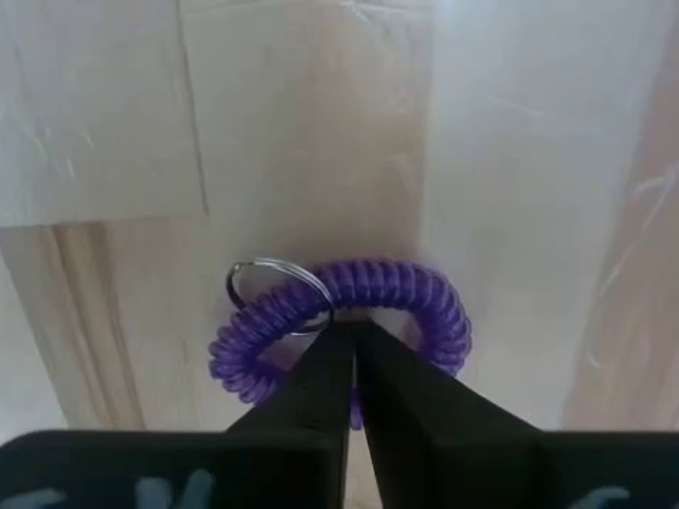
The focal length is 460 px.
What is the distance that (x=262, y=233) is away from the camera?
0.090 m

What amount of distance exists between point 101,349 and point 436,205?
7.8cm

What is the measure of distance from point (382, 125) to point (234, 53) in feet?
0.093

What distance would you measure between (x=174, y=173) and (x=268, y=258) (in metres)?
0.024

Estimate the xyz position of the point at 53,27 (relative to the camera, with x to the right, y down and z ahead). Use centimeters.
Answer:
(-4.6, -3.6, 7.1)

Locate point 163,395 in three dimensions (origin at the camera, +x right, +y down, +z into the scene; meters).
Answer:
(-0.041, 0.033, 0.105)

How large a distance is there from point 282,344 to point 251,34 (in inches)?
2.45

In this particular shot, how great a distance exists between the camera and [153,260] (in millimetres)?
90

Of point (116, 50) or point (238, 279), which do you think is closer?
point (116, 50)

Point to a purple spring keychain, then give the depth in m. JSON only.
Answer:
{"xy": [385, 284], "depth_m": 0.094}

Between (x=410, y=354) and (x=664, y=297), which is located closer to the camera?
(x=410, y=354)

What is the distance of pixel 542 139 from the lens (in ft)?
0.291

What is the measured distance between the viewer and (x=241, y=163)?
8.4cm

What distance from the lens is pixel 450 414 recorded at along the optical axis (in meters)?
0.064

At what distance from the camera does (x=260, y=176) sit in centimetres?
8.5

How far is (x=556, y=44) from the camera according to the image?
0.081 metres

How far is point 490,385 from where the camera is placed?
0.114 metres

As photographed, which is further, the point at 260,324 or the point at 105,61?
the point at 260,324
